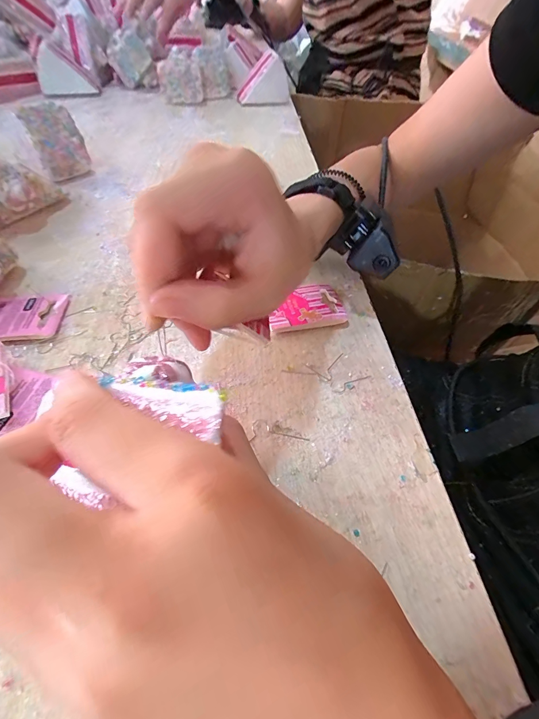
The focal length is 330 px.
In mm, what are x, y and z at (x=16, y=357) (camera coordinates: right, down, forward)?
(-166, -1, 217)

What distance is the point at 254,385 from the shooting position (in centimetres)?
21.1

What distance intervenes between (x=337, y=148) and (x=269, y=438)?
899mm

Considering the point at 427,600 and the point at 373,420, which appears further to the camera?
the point at 373,420

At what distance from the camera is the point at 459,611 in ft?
0.46

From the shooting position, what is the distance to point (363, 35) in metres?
0.80

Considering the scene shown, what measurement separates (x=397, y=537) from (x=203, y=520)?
13.0 centimetres

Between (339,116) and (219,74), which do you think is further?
(339,116)

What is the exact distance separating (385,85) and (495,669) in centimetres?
111.9

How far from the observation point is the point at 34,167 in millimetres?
363

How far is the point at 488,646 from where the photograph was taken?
0.14 m

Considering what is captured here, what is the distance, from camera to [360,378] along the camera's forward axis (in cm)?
21.7

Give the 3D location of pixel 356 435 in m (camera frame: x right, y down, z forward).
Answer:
(0.050, 0.044, 0.191)

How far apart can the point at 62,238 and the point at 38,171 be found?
129 mm

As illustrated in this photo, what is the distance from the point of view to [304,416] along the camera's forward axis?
19.8 centimetres

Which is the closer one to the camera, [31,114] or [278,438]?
[278,438]

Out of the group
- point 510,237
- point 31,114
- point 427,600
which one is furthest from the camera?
point 510,237

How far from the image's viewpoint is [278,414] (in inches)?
7.82

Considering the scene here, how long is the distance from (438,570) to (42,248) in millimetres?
370

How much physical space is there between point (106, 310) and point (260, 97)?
0.52 metres

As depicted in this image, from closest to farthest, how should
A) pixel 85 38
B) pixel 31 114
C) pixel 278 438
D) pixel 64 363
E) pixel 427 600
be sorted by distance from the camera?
pixel 427 600, pixel 278 438, pixel 64 363, pixel 31 114, pixel 85 38

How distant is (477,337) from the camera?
46.0 cm

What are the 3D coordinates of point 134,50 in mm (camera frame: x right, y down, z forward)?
(-230, -525, 563)
